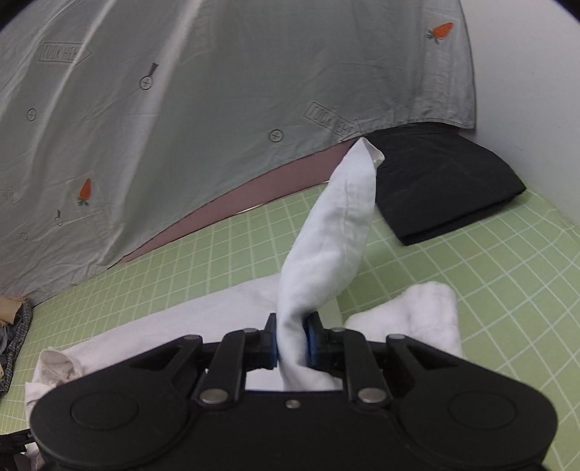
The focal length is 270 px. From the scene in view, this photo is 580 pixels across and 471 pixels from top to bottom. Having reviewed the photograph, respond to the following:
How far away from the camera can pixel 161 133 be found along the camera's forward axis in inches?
17.12

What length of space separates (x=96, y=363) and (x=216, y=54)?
1.784 feet

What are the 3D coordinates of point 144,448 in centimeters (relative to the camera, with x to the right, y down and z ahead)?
(-2.8, 3.7, 3.5)

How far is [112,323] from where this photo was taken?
1.325ft

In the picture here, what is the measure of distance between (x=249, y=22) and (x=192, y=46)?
0.354 ft

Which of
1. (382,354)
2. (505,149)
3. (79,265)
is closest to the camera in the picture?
(382,354)

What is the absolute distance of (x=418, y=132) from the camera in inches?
18.90

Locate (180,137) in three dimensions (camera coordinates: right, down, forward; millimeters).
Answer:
(-220, -223, 458)

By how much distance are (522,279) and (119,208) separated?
28.63 inches

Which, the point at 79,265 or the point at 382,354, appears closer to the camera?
the point at 382,354

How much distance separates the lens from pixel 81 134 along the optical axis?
38.1 cm

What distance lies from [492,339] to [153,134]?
0.605 meters

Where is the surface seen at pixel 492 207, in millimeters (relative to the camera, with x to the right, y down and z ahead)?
(308, -69, 332)

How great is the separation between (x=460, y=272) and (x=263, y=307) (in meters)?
0.245

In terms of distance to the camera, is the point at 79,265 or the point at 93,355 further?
the point at 79,265

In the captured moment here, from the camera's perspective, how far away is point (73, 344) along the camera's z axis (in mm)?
389

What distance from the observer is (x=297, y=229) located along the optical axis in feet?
1.497

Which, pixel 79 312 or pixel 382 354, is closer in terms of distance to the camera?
pixel 382 354

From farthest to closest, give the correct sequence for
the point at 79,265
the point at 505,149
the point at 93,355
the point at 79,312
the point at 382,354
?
the point at 79,265
the point at 79,312
the point at 505,149
the point at 93,355
the point at 382,354

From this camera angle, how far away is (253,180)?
54.7 cm

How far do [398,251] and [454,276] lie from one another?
8.7 centimetres

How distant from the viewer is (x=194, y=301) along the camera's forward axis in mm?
356

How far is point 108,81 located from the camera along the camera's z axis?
338mm
